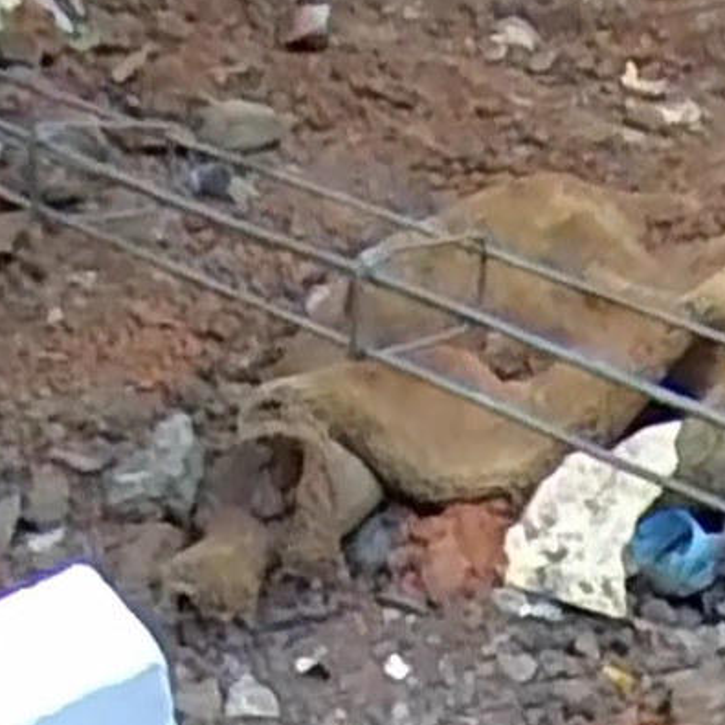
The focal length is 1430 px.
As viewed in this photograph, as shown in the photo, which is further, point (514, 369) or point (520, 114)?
point (520, 114)

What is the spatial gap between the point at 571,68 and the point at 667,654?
0.948m

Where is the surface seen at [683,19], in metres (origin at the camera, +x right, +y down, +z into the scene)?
(0.397, -0.424, 1.736)

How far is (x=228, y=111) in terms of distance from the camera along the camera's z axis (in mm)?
1519

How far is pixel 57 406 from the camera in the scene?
1.132 metres

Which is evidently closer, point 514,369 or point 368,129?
point 514,369

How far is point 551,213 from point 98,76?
0.546 meters

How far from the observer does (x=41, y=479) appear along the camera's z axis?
107.8cm

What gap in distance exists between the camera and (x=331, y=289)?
48.09 inches

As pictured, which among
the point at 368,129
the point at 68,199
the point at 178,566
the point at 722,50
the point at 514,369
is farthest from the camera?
the point at 722,50

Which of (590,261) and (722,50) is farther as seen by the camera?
(722,50)

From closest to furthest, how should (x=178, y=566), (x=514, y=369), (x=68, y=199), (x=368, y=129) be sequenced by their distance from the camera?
(x=178, y=566)
(x=514, y=369)
(x=68, y=199)
(x=368, y=129)

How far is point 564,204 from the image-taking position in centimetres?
127.5

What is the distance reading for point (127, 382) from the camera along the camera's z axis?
1136 mm

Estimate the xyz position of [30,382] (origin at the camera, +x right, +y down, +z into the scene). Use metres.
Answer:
(-0.261, 0.016, 1.171)

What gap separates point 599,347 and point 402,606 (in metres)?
0.374

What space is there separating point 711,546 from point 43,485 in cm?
48.6

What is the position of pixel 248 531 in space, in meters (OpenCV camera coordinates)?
(-0.074, 0.112, 0.962)

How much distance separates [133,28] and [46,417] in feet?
2.147

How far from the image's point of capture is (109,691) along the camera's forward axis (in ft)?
2.098

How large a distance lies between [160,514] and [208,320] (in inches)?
10.20

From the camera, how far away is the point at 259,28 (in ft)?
5.745

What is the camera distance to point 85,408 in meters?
1.121
